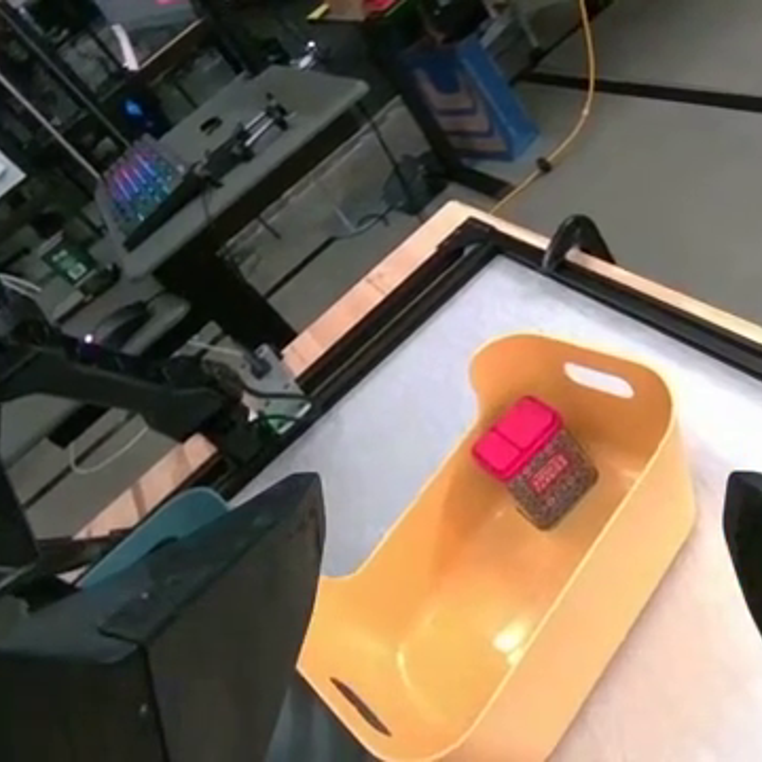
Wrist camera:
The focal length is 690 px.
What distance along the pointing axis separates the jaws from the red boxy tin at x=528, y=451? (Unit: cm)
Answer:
34.5 cm
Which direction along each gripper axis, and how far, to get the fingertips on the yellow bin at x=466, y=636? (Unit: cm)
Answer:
Left 0.9 cm; down 30.2 cm; forward 31.9 cm
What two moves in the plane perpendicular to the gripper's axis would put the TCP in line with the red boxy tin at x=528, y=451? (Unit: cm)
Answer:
Right 3.4 cm; down 16.2 cm
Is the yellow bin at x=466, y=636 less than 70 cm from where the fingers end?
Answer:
Yes
